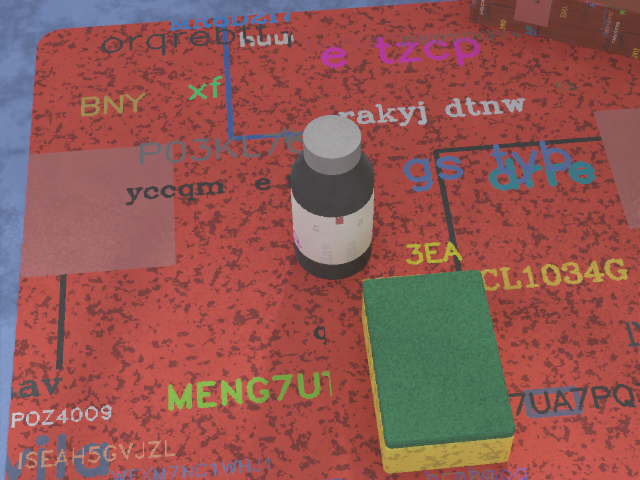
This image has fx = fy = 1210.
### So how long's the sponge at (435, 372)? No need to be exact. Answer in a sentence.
From one end to the other, the sponge at (435, 372) is roughly 10 centimeters.

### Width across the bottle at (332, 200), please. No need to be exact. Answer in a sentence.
The width of the bottle at (332, 200) is 4 centimeters.

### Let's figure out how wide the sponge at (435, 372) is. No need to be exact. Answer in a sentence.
The real width of the sponge at (435, 372) is roughly 7 centimeters.

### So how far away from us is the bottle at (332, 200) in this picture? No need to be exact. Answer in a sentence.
In camera coordinates, the bottle at (332, 200) has a depth of 63 centimeters.

